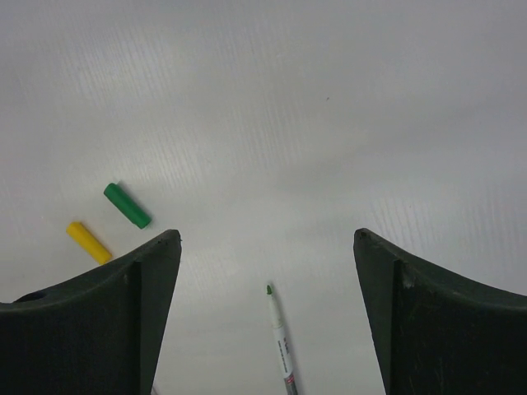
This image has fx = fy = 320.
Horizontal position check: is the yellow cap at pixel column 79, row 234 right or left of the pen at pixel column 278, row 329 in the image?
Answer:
left
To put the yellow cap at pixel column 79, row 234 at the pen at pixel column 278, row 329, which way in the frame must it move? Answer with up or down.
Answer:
down
